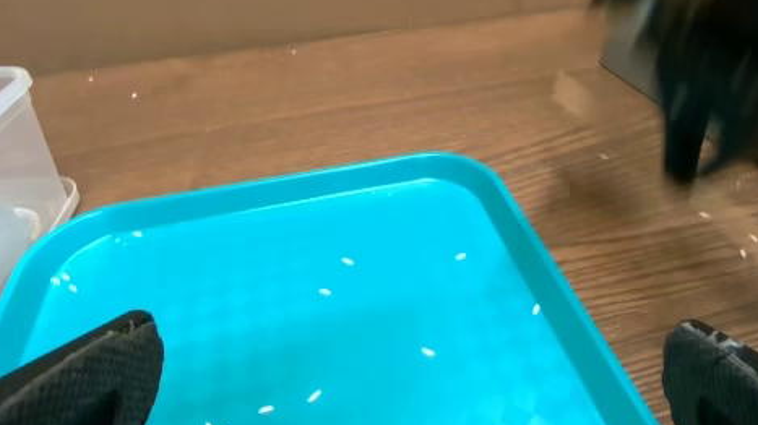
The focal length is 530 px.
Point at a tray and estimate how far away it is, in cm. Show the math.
Position in the image: (354, 291)
Edges: (0, 301), (574, 298)
Apparent span = √((574 - 0)² + (301 - 298)²) = 574 px
Real span ≈ 30.0 cm
Distance = focal length · real span / apparent span = 530 · 30.0 / 574 = 27.7 cm
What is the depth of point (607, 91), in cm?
49.2
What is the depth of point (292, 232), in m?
0.342
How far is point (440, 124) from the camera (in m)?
0.449
